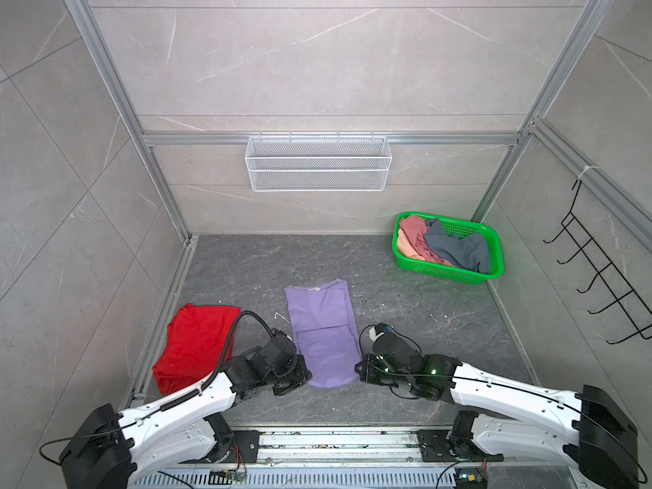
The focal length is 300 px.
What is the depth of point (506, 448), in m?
0.58
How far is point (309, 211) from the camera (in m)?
1.18
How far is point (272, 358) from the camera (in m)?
0.61
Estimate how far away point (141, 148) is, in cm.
93.3
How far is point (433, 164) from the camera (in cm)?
102.0
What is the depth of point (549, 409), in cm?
45.2
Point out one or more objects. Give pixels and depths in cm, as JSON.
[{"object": "white wire mesh shelf", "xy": [271, 168], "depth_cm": 89.5}, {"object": "green plastic basket", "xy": [441, 247], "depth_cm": 105.8}, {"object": "black wire hook rack", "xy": [587, 243], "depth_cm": 73.4}, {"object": "dark grey t shirt", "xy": [470, 251], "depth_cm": 108.4}, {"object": "pink t shirt", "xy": [411, 241], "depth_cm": 106.0}]
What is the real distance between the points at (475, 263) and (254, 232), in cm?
85.1
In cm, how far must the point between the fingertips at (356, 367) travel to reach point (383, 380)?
12.3
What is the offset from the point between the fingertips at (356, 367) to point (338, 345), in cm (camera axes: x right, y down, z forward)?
-3.8, -2.3, 12.5
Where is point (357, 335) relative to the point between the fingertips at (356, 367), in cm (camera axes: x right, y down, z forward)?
2.4, -5.2, 13.3
